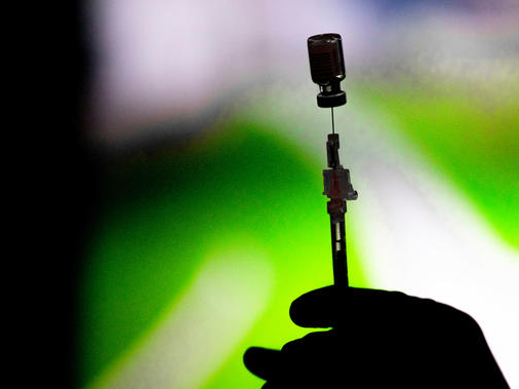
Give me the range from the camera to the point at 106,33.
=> Close to 47.1 cm.
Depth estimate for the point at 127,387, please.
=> The point at 127,387 sits about 49.3 cm away.
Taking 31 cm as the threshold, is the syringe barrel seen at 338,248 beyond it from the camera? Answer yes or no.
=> Yes.
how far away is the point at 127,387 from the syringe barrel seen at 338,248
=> Roughly 13.5 cm in a straight line.
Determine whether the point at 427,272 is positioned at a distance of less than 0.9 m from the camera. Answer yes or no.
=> Yes.
